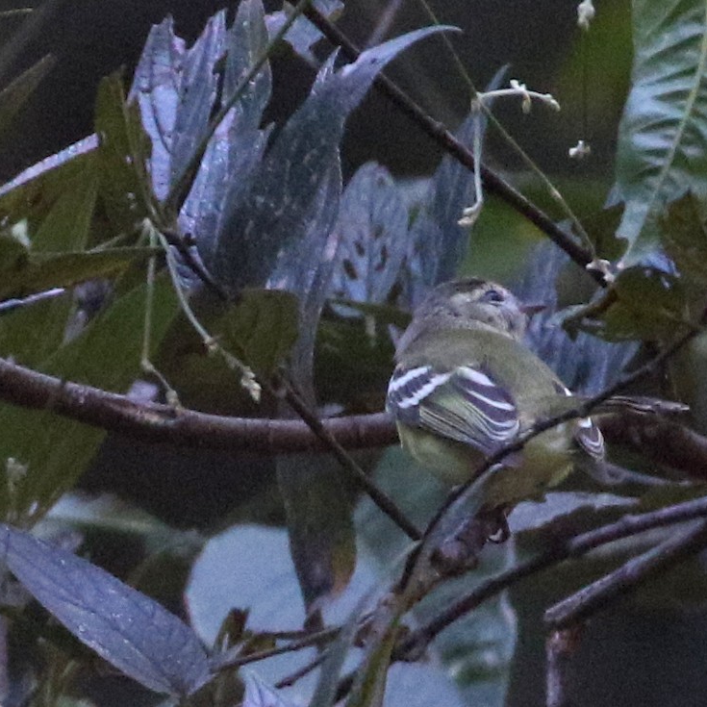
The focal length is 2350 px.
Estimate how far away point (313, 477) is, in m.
0.667
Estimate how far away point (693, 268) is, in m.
0.544
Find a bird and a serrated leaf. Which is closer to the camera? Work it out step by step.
Bird: at (483, 396), depth ≈ 82.1 cm
Serrated leaf: at (297, 180), depth ≈ 58.5 cm
Compare the depths: 58.5 < 82.1
Closer to the camera: serrated leaf
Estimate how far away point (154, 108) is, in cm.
63.1
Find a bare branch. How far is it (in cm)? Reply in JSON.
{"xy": [557, 558], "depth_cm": 63.8}
